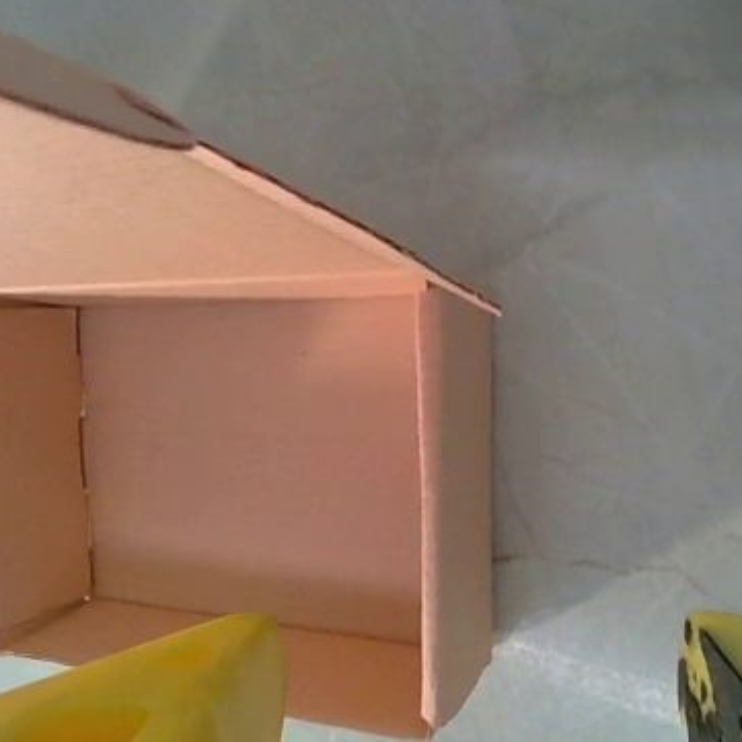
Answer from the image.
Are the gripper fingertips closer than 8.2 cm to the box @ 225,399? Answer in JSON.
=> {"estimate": false}
